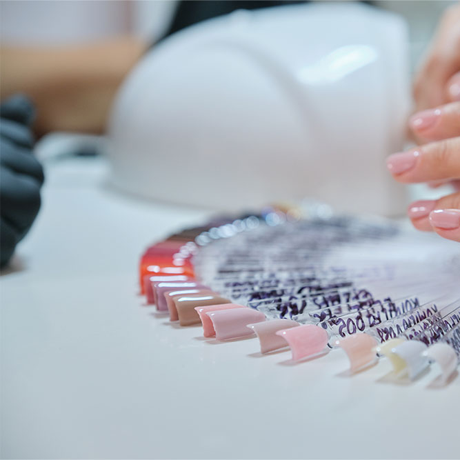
Query: What depth does the camera see the fan of nail tip samples at? Answer in a sentence.
Result: From the lens, the fan of nail tip samples is about 12.4 in away.
Query: Can you tell how far the pink nail tip sample at (234, 323) is from the camera? Answer in a sentence.
Result: Along the camera's viewing axis, the pink nail tip sample at (234, 323) is 11.0 in out.
